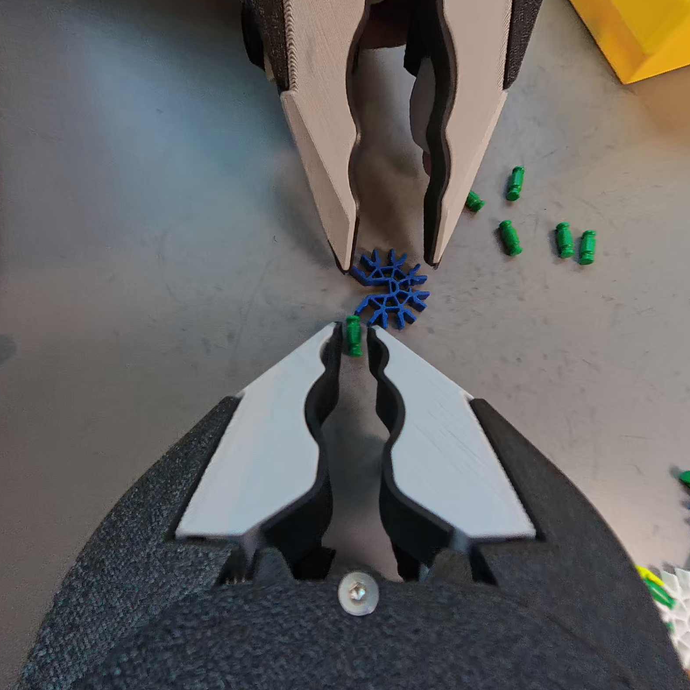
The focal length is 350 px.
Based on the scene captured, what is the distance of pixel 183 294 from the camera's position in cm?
15.4

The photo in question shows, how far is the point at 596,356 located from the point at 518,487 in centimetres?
13.6

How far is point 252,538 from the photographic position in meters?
0.062

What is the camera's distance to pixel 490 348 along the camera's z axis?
0.164 metres

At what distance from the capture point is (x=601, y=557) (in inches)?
2.23

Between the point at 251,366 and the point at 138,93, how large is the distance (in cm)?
14.1

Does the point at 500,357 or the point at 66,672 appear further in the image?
the point at 500,357

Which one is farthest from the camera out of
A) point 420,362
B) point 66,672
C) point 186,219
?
point 186,219

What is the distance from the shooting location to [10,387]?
0.448ft

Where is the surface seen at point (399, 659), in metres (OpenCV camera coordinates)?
(0.007, 0.041, 0.042)

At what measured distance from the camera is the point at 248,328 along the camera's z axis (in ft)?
0.504

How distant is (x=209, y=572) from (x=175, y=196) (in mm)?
159

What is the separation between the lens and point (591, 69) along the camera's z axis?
21.8 centimetres

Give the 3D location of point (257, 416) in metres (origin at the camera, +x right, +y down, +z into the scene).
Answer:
(-0.022, 0.019, 0.090)

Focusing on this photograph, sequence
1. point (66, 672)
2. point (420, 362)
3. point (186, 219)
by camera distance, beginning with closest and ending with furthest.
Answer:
point (66, 672), point (420, 362), point (186, 219)

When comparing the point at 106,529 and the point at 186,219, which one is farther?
the point at 186,219

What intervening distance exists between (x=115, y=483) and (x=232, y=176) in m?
0.140

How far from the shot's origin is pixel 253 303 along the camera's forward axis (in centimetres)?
15.7

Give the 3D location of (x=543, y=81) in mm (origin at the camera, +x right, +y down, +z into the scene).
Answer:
(115, -151, 211)

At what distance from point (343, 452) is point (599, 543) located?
98mm

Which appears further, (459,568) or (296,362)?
(296,362)

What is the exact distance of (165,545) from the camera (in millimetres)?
61

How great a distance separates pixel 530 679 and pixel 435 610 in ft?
0.042
